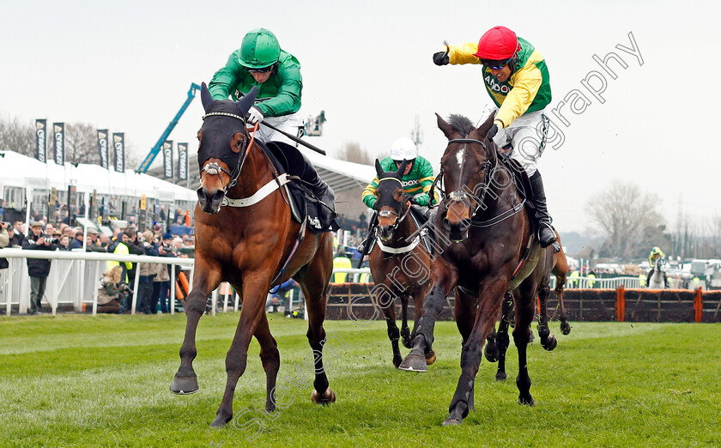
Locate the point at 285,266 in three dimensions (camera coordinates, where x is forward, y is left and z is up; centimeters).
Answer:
(645, 61, -35)

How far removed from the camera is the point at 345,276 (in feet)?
69.7

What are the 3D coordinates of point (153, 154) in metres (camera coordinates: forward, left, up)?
(50.72, 13.26, 4.47)

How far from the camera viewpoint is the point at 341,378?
8.78 m

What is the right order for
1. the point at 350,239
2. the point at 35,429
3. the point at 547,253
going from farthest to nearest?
the point at 350,239, the point at 547,253, the point at 35,429

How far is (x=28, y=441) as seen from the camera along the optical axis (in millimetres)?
5012

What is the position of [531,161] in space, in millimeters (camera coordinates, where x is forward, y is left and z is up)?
(7316, -1580, 574)

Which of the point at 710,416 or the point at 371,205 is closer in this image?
the point at 710,416

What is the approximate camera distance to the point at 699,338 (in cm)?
1359

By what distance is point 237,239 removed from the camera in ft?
18.9

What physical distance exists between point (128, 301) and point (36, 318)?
2.48 metres

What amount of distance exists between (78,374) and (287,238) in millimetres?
3886

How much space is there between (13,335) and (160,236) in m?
7.30

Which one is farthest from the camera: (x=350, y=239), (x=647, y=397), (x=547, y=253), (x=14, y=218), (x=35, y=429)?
(x=350, y=239)

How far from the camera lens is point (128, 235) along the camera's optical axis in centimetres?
1744

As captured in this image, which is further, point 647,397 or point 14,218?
point 14,218

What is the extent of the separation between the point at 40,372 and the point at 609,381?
6.19 meters

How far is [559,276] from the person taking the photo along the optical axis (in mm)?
13766

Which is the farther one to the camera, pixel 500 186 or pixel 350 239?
pixel 350 239

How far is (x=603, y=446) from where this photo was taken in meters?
5.04

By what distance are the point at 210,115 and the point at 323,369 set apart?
253 cm

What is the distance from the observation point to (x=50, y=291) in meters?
15.4

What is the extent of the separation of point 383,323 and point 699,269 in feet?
144
